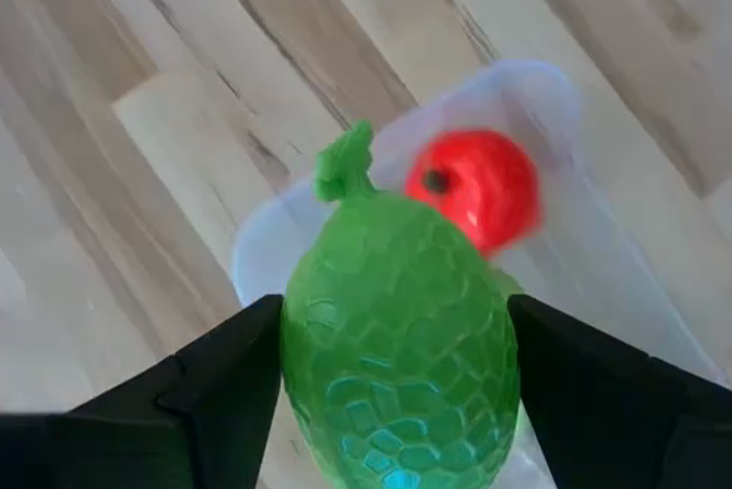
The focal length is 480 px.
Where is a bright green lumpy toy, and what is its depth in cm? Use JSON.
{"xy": [398, 341], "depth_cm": 8.2}
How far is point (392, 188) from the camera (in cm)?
24.5
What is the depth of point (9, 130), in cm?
24.6
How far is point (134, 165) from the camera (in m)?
0.245
